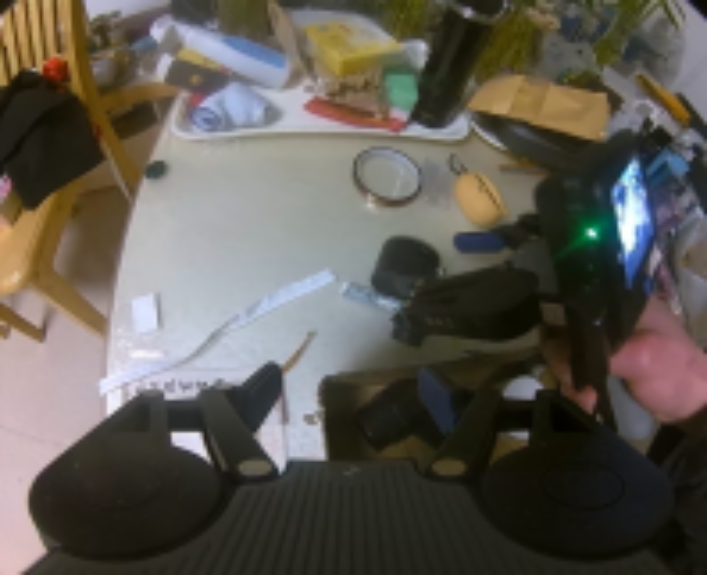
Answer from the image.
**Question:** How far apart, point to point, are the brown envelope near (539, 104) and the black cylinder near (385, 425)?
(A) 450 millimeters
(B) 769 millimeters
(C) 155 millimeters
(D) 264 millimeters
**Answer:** A

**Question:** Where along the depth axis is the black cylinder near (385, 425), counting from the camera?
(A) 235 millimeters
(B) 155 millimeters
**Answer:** A

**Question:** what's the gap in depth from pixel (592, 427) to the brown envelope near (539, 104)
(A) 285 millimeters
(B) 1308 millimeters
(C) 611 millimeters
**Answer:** A

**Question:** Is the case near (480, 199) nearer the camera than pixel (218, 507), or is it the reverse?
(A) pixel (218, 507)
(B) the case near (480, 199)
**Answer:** A

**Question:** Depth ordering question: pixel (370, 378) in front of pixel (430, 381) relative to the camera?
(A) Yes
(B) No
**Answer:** B

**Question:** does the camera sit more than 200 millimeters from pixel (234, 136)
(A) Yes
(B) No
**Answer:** A

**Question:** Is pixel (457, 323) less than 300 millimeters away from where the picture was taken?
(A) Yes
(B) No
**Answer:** A

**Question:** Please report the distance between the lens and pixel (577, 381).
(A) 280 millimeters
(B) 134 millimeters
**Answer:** B

